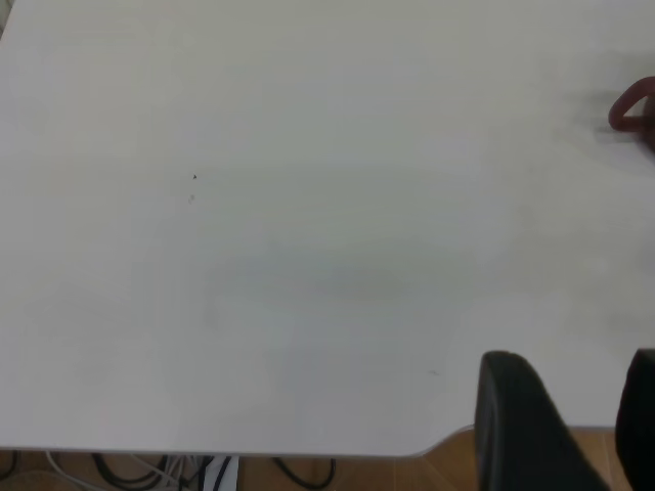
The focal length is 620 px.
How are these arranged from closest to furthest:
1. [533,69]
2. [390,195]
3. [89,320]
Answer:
[89,320]
[390,195]
[533,69]

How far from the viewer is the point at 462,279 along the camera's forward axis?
1.663 feet

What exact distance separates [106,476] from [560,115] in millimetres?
1097

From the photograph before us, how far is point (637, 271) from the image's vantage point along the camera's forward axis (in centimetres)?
50.5

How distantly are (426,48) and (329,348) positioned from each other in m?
0.32

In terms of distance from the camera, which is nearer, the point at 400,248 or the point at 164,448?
the point at 164,448

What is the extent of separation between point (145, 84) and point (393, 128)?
0.24m

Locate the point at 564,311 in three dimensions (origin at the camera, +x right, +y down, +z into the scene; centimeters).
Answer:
(17.9, 4.6, 49.2)

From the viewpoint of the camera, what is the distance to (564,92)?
0.59 metres

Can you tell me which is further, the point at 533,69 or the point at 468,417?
the point at 533,69

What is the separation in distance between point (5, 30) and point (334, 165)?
1.243 feet

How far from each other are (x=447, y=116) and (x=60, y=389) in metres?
0.40

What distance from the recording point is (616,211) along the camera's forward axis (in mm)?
530

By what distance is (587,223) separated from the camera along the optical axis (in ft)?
1.72

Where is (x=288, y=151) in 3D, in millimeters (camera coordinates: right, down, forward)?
(-42, -92, 568)

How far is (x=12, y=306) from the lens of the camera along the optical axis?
51.2cm

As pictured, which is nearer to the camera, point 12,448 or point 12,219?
point 12,448

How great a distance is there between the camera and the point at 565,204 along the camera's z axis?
0.53 m

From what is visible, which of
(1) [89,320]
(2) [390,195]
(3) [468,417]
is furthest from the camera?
(2) [390,195]

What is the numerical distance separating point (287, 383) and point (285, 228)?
133mm

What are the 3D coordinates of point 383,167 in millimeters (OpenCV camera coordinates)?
(43, -77, 557)

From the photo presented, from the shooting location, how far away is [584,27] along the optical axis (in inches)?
24.47

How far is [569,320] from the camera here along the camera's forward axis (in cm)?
48.8
